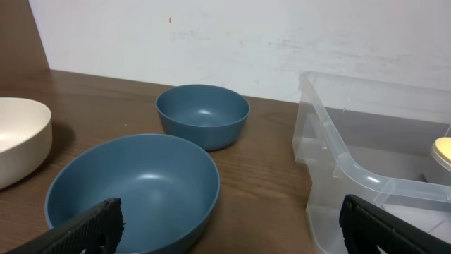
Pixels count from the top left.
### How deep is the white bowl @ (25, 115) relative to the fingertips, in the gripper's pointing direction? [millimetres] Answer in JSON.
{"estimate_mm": 248}

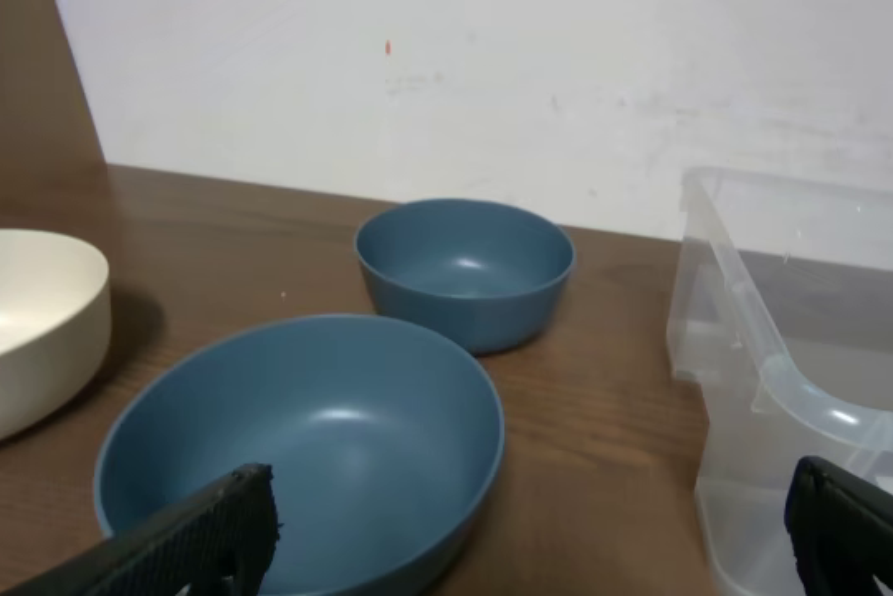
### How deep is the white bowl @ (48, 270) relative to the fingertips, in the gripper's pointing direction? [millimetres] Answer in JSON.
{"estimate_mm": 250}

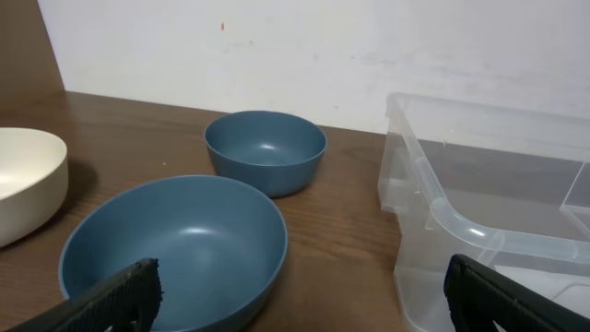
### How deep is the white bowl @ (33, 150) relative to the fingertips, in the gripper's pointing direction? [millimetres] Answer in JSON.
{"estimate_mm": 250}

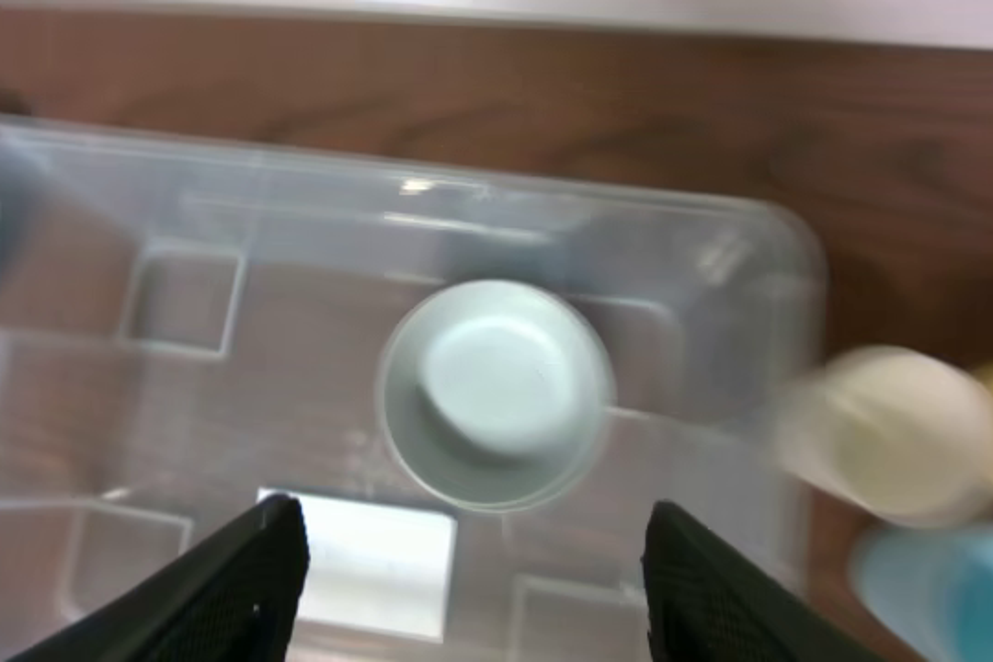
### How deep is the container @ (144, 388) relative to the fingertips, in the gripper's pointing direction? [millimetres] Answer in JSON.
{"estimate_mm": 258}

